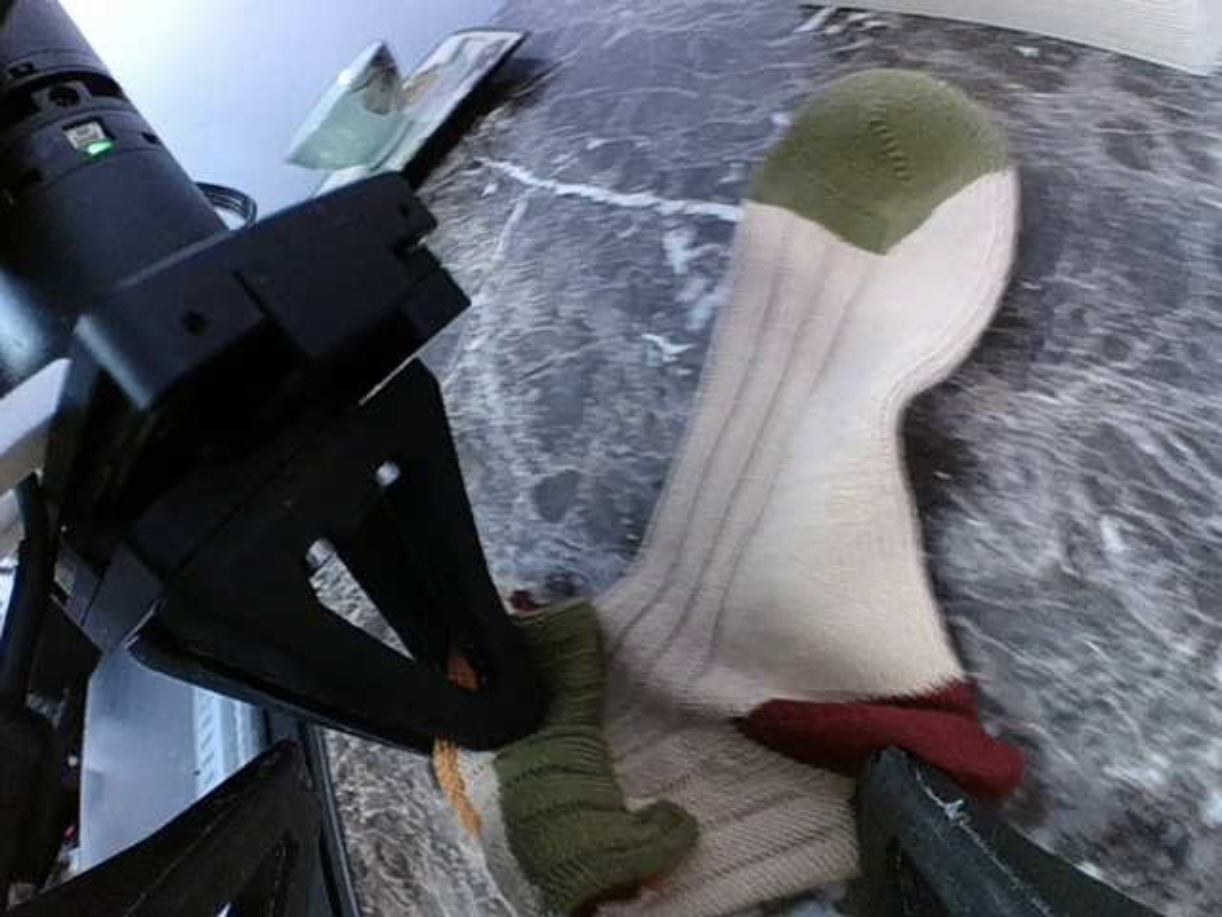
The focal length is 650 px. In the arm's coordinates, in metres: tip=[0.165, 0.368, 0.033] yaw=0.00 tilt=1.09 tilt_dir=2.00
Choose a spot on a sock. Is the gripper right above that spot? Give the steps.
Sock: at (566, 849)
Spot straight below the gripper: (685, 787)
Error right in the picture ≈ -0.016 m
Error up in the picture ≈ -0.011 m
Picture right, in the arm's axes = (cos(yaw), sin(yaw)) = (cos(0.00), sin(0.00)) = (1.000, 0.000)
Picture up, in the arm's axes = (-sin(yaw), cos(yaw)) = (0.000, 1.000)
Move = error right × picture right + error up × picture up = -0.016 × (1.000, 0.000) + (-0.011) × (0.000, 1.000) = (-0.016, -0.011) m
Goal = tip + move = (0.165, 0.368) + (-0.016, -0.011) = (0.149, 0.357) m
Length of the move = √((-0.016)² + (-0.011)²) = 0.019 m
Lined up (within 0.02 m)? 0.019 < 0.02, so yes
